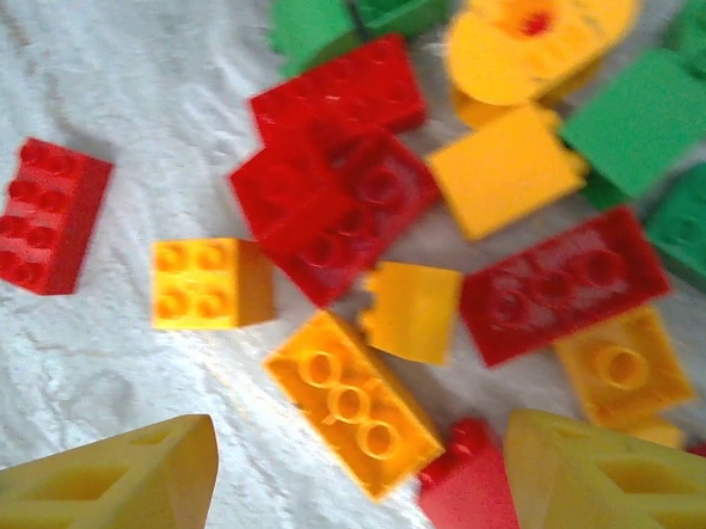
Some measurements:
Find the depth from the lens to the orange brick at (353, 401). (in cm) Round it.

The orange brick at (353, 401) sits about 17 centimetres away.

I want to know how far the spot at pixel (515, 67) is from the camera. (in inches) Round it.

Estimated at 6 inches.

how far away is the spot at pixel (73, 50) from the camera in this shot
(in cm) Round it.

Maybe 22 centimetres.

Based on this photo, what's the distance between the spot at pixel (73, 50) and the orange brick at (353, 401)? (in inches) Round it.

I'd say 8 inches.

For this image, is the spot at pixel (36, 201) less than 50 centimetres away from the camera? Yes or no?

yes

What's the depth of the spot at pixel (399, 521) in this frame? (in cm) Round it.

It's 18 centimetres away.

